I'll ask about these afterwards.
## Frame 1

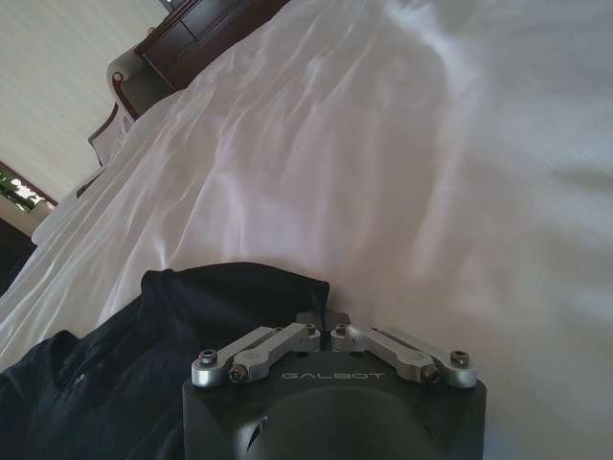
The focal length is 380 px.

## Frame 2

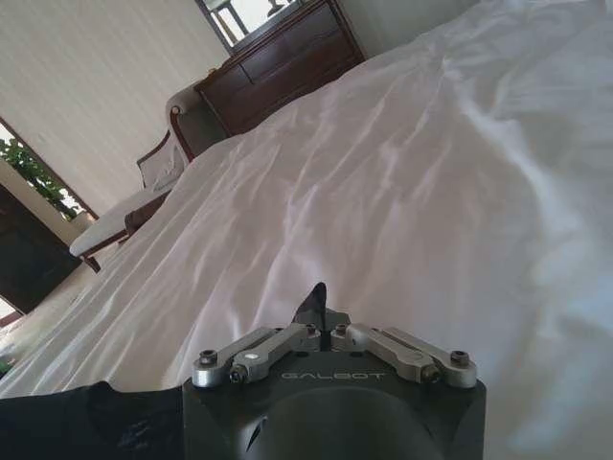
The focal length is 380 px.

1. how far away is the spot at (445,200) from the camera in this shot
Its depth is about 14.1 in.
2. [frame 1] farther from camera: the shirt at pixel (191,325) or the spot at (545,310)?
The shirt at pixel (191,325) sits farther back.
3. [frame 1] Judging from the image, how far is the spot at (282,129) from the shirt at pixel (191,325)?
They're about 8.5 in apart.
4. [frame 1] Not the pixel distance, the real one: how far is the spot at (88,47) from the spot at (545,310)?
About 144.1 in apart.
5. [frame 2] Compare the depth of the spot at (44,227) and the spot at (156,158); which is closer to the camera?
That's the spot at (156,158).
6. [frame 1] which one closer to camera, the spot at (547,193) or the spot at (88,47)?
Pretty sure it's the spot at (547,193).
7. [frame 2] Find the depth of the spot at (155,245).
Estimated at 31.1 in.
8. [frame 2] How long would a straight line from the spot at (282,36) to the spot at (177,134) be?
I'd say 38.4 in.
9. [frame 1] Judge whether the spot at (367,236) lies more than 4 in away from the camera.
yes
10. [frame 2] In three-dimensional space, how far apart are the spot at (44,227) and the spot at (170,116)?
About 112.1 in.
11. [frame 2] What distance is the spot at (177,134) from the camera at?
Its depth is about 104.4 in.
